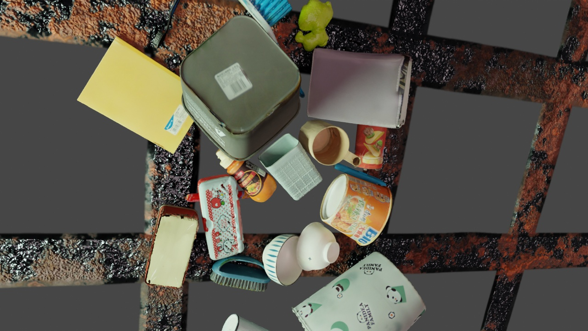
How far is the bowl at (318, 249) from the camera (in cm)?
99.0
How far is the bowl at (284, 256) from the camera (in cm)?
98.1
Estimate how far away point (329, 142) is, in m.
0.885
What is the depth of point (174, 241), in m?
0.865
